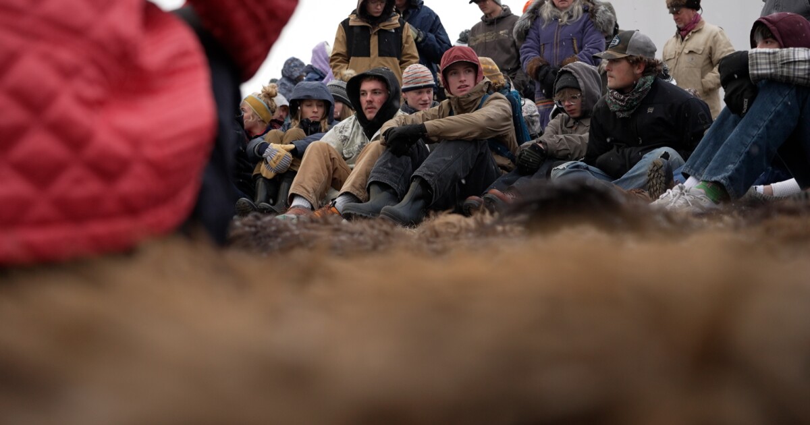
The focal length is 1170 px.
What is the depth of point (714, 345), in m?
2.600
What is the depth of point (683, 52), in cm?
718.4
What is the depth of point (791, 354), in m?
2.598
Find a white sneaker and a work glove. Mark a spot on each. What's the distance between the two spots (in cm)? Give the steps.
White sneaker: pixel (684, 201), depth ≈ 466.3 cm
Work glove: pixel (737, 82), depth ≈ 486.6 cm
Offset across the image ≈ 56.2 cm
Depth offset = 486.6 − 466.3 = 20.3 cm
Straight-line distance = √(offset across the image² + depth offset²) = √(56.2² + 20.3²) = 59.8 cm
